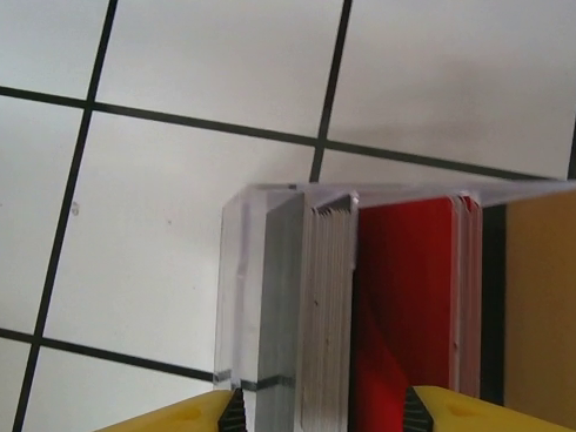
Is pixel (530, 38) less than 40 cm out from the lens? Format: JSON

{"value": true}

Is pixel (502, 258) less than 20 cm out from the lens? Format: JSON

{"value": true}

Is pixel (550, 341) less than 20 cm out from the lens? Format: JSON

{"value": true}

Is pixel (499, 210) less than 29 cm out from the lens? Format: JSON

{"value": true}

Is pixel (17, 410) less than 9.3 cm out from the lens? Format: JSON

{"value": false}

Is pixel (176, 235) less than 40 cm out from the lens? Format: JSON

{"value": true}

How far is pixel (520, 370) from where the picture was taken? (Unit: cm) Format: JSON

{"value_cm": 11.8}

